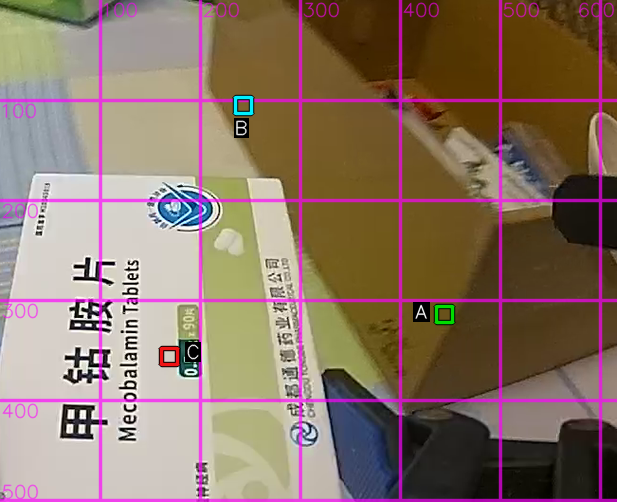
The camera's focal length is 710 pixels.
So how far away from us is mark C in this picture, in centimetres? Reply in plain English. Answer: Somewhere near 14.5 cm.
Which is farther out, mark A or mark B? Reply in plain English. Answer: That's mark B.
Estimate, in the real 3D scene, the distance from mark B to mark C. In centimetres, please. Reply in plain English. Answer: roughly 37.6 cm
